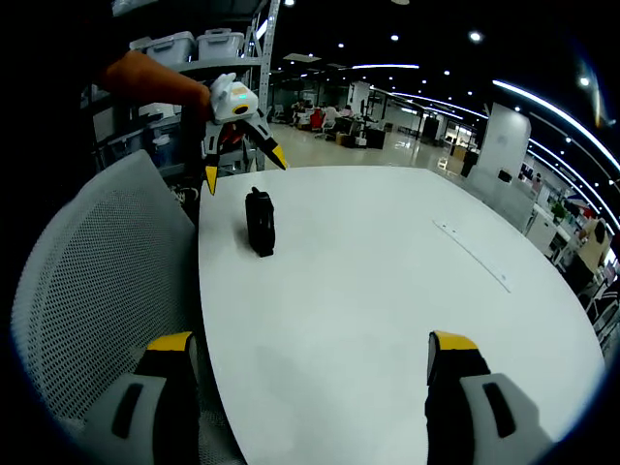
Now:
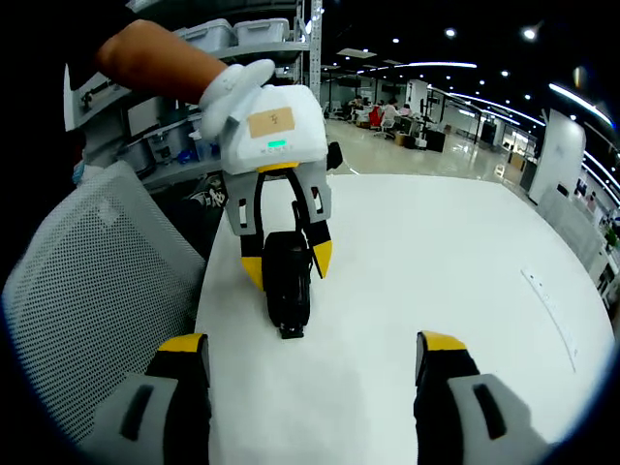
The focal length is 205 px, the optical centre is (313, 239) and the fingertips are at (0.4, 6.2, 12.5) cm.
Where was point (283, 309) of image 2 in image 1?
[259, 234]
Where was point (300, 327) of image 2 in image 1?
[270, 248]
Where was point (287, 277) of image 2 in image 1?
[261, 210]
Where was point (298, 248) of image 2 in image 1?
[266, 197]
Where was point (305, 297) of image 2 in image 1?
[272, 227]
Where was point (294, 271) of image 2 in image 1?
[266, 207]
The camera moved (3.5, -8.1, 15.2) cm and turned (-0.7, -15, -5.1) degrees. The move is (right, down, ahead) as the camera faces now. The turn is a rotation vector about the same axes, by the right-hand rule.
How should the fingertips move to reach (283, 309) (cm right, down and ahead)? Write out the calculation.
In image 1: (259, 234)
Lens distortion: small
With the camera's turn undone = (259, 234) rotated by (0.7, 15, 5.1) degrees = (315, 229)
Shift in y = 229 - 309 = -80 px
Pixels from centre = 229 - 239 = -10 px
Depth = (focal length * move down - pixels from centre * move ahead) / shift = (205 * (-8.1) - (-10) * 15.2) / (-80) = (-1660.5 - (-152)) / (-80) = -1508.5 / (-80) = 18.9 cm
Right of the camera: about -2.9 cm
Down from the camera: about 6.7 cm
Offset = (right, down, depth) - fingertips = (-2.9, 6.7, 18.9) - (0.4, 6.2, 12.5) = (-3.3, 0.5, 6.4) cm
Would closing now pinch that exact spot? no
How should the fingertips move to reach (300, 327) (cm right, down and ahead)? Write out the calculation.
In image 1: (270, 248)
Lens distortion: too large to triangulate
Estimated depth: about 19.7 cm
Right of the camera: about -1.4 cm
Down from the camera: about 9.1 cm
Offset = (right, down, depth) - fingertips = (-1.4, 9.1, 19.7) - (0.4, 6.2, 12.5) = (-1.8, 2.9, 7.2) cm
Would closing now pinch that exact spot? no
